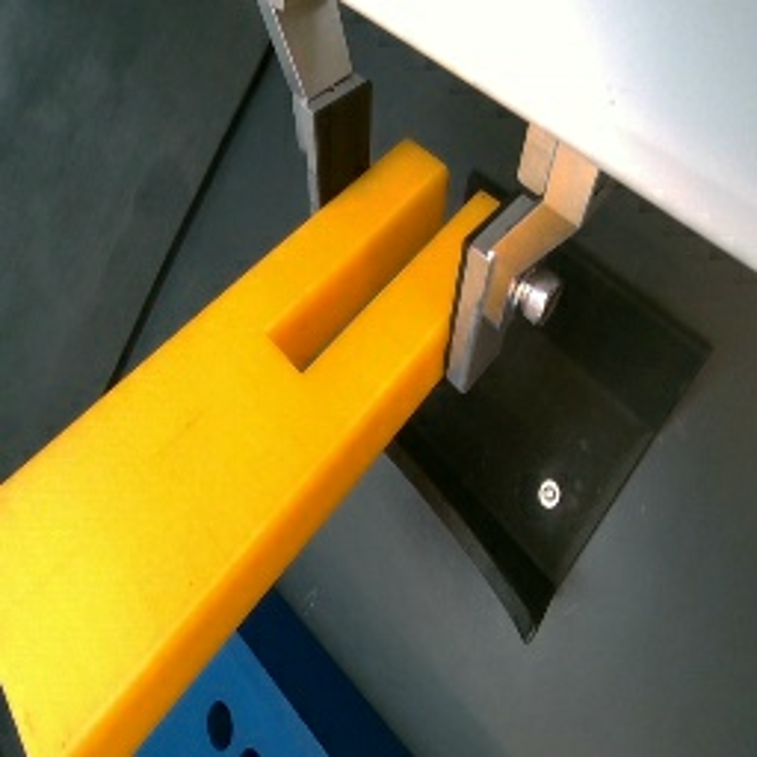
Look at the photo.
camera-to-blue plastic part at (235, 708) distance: 243 millimeters
